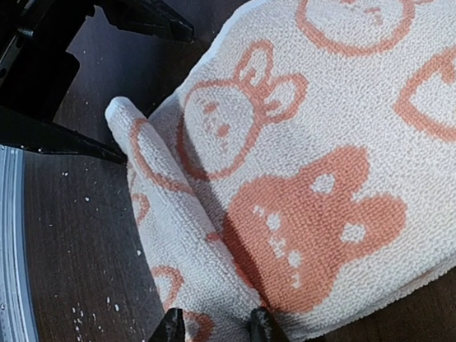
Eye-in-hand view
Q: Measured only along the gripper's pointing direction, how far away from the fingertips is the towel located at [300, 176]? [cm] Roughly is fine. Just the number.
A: 2
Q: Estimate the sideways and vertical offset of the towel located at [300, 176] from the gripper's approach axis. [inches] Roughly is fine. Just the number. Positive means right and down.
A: 1, -2
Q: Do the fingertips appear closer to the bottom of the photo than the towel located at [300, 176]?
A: yes
